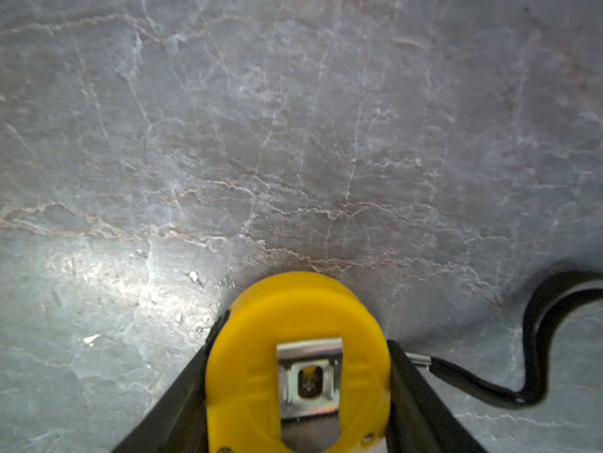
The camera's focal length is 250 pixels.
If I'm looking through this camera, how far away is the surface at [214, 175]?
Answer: That's 8.9 centimetres.
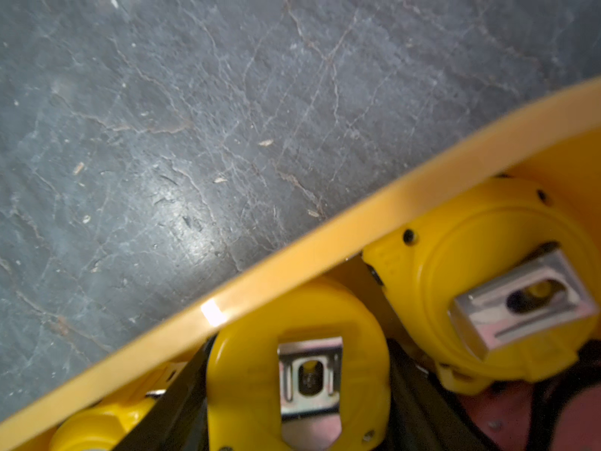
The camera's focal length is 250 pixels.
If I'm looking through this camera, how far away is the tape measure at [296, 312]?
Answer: That's 7.6 centimetres.
